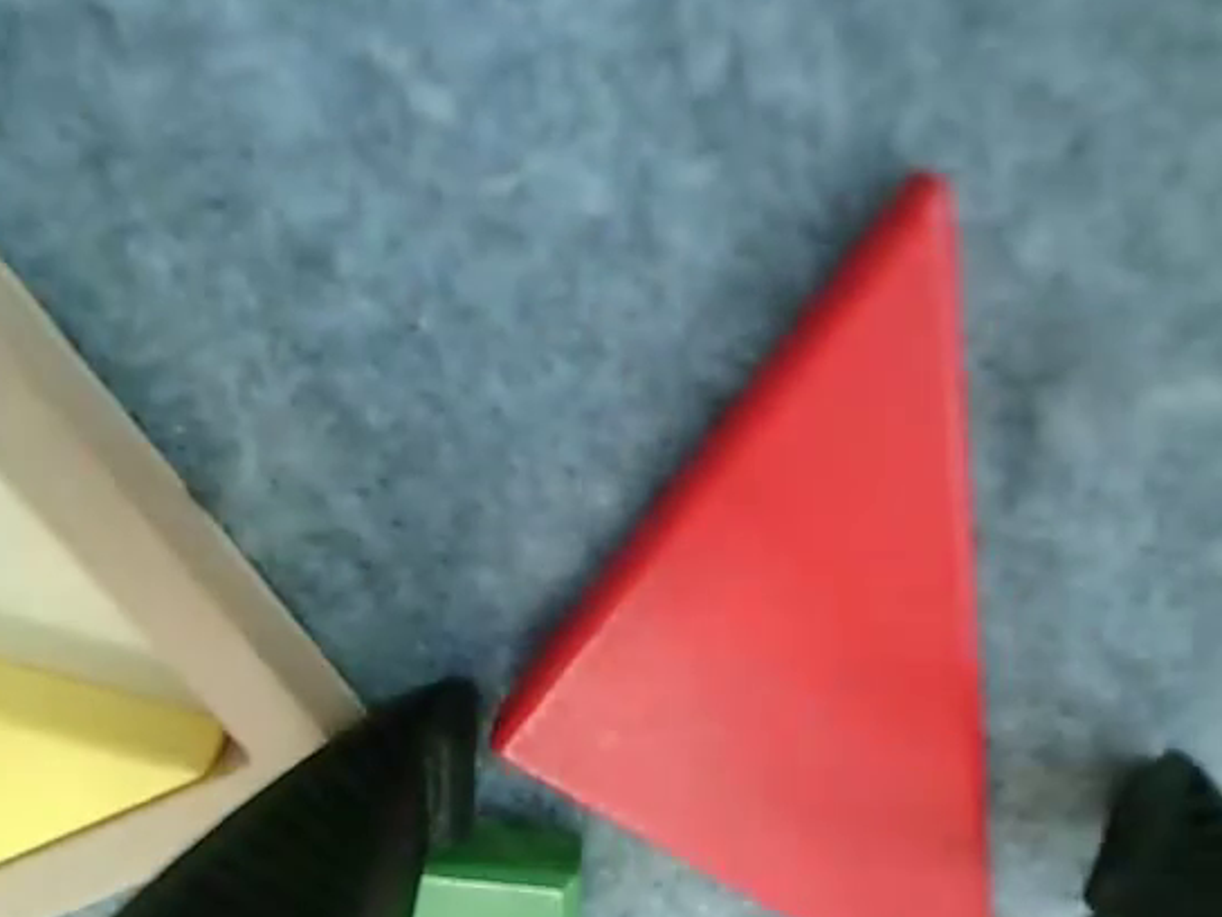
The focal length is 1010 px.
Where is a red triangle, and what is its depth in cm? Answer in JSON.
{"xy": [758, 693], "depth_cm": 10.0}
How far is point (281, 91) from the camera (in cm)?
8.5
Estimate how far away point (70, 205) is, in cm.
9.3
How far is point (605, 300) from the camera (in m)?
0.091
